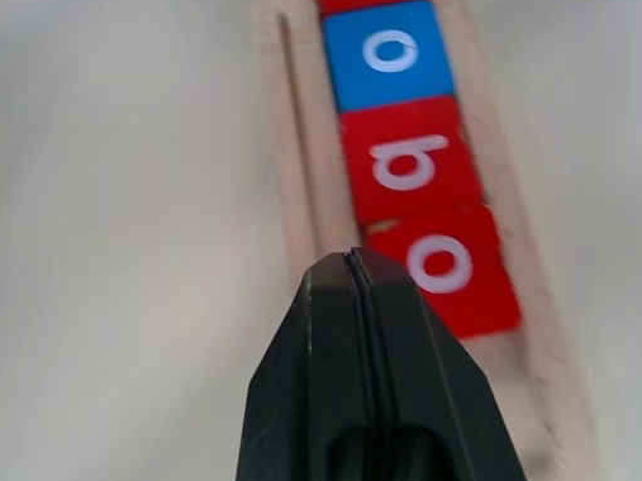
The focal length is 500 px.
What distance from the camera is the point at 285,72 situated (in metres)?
0.133

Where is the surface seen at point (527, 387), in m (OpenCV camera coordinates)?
(0.048, 0.034, 0.117)

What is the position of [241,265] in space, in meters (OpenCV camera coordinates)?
(-0.022, 0.007, 0.136)

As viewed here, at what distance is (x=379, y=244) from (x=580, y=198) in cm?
5.8

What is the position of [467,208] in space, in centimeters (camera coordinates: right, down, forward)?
(3.3, -0.7, 11.3)

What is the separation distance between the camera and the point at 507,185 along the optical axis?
12.3 cm

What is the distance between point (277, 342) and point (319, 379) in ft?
0.048

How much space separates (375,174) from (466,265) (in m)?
0.030

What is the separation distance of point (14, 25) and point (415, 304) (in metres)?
0.182

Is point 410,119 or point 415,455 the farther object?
point 410,119

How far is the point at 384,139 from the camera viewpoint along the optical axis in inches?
4.71

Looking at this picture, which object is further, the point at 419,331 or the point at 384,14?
the point at 384,14

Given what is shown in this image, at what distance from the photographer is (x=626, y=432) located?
0.115m

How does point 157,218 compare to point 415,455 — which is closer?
point 415,455

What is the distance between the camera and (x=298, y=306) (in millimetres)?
79

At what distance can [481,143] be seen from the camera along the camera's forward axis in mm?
123

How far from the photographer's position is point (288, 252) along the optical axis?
135mm

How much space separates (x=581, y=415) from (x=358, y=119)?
0.086 m

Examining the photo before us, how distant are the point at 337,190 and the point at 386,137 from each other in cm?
1.8

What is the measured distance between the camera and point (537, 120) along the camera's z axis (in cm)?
13.6

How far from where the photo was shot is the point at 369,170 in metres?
0.118
